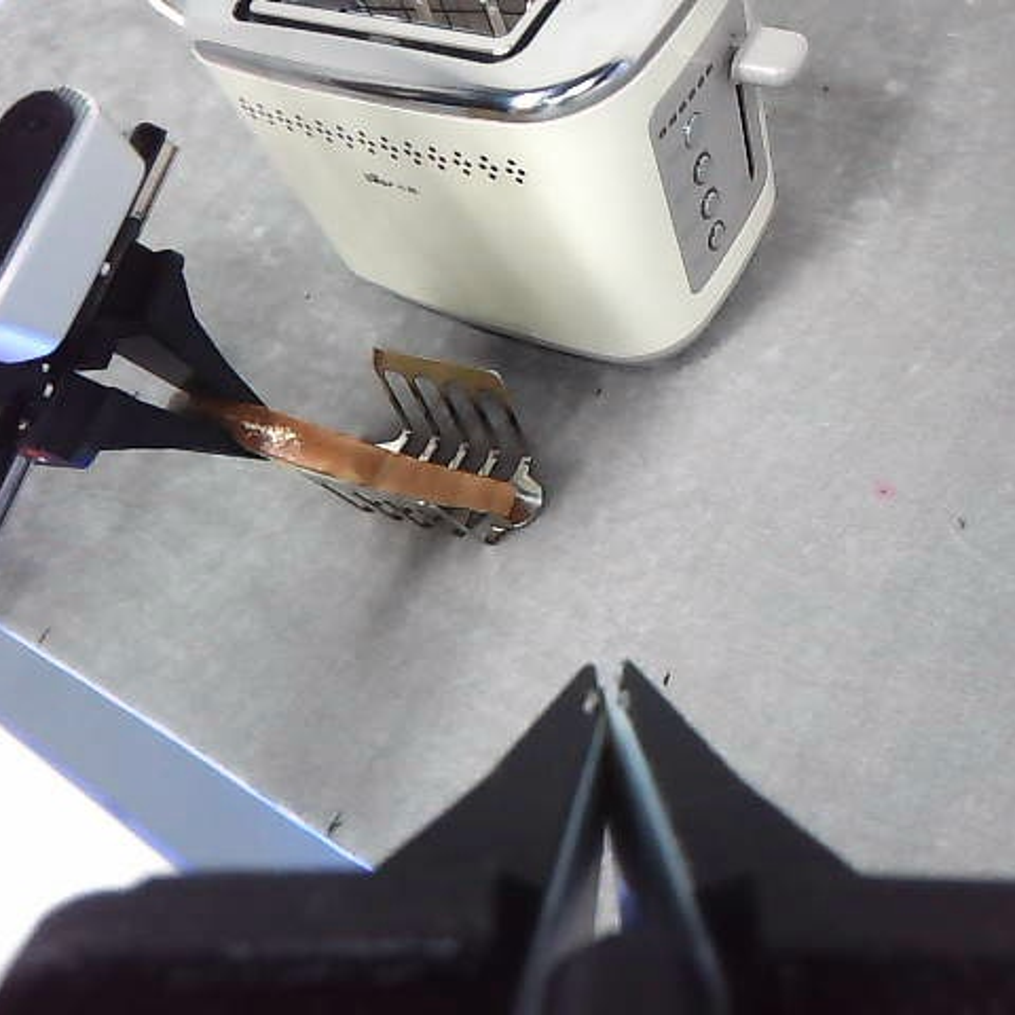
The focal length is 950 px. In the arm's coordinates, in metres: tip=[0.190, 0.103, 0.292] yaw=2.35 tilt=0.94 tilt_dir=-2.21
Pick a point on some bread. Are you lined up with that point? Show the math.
Bread: at (371, 472)
Going straight down, the gripper lands at: (756, 976)
Offset right in the picture ≈ -0.129 m
Offset up in the picture ≈ 0.167 m
Picture right, in the arm's axes = (cos(yaw), sin(yaw)) = (cos(2.35), sin(2.35)) = (-0.703, 0.711)
Picture up, in the arm's axes = (-sin(yaw), cos(yaw)) = (-0.711, -0.703)
Move = offset right · picture right + offset up · picture up = -0.129 · (-0.703, 0.711) + 0.167 · (-0.711, -0.703) = (-0.028, -0.209) m
Goal = tip + move = (0.190, 0.103) + (-0.028, -0.209) = (0.162, -0.106) m
Length of the move = √((-0.028)² + (-0.209)²) = 0.211 m
Lined up (within 0.02 m)? 0.211 ≥ 0.02, so no
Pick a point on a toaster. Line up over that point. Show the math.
Toaster: at (531, 191)
Going straight down, the gripper lands at: (756, 976)
Offset right in the picture ≈ -0.060 m
Offset up in the picture ≈ 0.275 m
Picture right, in the arm's axes = (cos(yaw), sin(yaw)) = (cos(2.35), sin(2.35)) = (-0.703, 0.711)
Picture up, in the arm's axes = (-sin(yaw), cos(yaw)) = (-0.711, -0.703)
Move = offset right · picture right + offset up · picture up = -0.060 · (-0.703, 0.711) + 0.275 · (-0.711, -0.703) = (-0.153, -0.236) m
Goal = tip + move = (0.190, 0.103) + (-0.153, -0.236) = (0.037, -0.133) m
Length of the move = √((-0.153)² + (-0.236)²) = 0.281 m
Lined up before the move (within 0.02 m)? 0.281 ≥ 0.02, so no
